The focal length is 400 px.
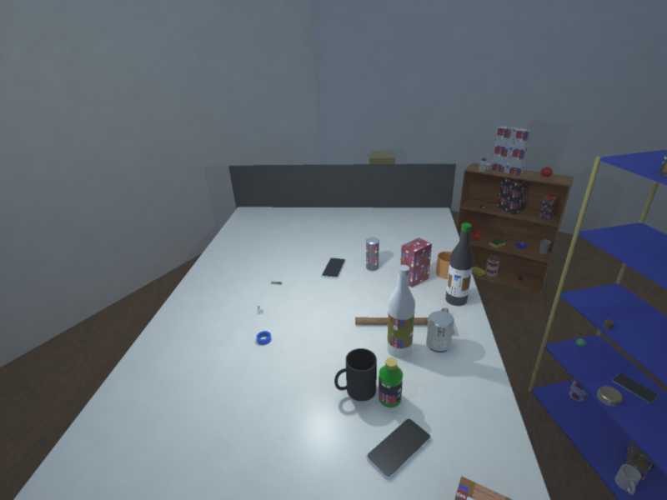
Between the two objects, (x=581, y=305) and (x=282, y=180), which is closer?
(x=581, y=305)

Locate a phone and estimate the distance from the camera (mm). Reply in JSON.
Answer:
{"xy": [333, 268], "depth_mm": 1638}

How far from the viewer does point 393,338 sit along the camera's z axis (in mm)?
1176

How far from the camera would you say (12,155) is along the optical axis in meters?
2.24

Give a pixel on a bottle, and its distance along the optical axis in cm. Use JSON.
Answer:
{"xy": [460, 269], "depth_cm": 133.2}

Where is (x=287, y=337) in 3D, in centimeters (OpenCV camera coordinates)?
(-15.2, 28.8, 130.3)

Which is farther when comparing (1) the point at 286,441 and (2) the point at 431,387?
(2) the point at 431,387

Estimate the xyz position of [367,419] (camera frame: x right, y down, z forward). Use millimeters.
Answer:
(87, 437, 1025)

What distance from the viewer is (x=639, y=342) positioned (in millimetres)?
1528

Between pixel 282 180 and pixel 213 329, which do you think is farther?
pixel 282 180

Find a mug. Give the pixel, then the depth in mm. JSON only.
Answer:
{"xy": [357, 379], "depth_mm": 1035}

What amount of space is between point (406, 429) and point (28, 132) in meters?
2.58

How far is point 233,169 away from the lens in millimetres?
2145

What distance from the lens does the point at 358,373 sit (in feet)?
3.36

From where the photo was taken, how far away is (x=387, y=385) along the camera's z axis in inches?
39.91

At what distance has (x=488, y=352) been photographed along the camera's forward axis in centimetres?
121.0

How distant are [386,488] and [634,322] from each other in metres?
1.36

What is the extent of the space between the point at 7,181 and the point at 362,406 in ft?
7.87

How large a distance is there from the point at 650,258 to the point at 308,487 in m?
1.43

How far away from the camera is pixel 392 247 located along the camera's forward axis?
1789 millimetres
